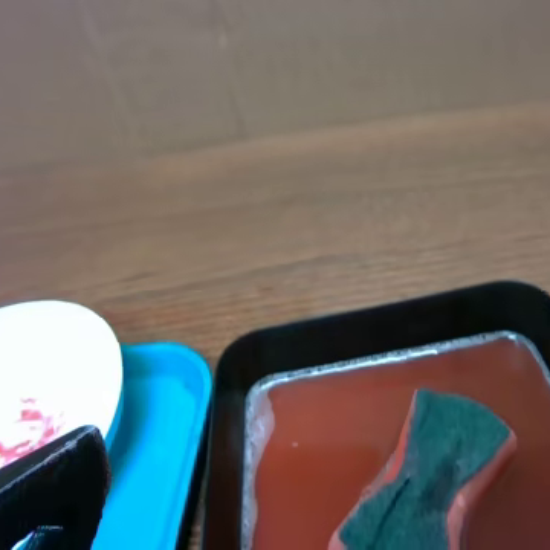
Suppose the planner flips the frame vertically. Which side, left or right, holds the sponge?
right

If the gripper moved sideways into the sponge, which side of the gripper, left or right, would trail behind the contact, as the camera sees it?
left

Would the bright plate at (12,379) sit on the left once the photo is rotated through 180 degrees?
no

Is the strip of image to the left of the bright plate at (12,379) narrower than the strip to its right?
yes

